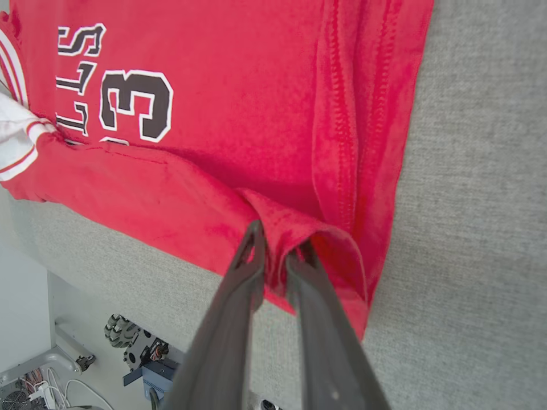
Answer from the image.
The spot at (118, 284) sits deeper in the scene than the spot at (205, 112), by 7.7 cm.
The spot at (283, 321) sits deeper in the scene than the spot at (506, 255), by 5.3 cm.
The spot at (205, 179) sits 15.5 cm from the camera.
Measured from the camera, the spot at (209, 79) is 16.0 cm away.
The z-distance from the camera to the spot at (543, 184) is 10.1 cm.
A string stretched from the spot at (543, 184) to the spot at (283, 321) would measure 13.2 cm.
